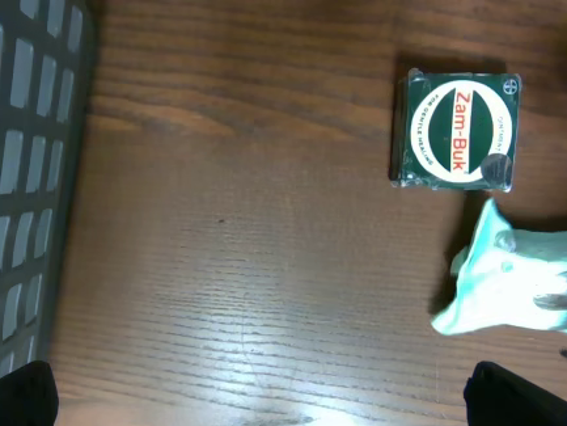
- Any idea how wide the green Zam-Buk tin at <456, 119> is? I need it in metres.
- 0.065 metres
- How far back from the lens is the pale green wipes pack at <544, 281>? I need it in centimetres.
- 22.8 centimetres
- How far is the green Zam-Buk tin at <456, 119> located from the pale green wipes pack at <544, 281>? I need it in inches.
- 3.9 inches
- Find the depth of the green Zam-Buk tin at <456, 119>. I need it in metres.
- 0.233 metres
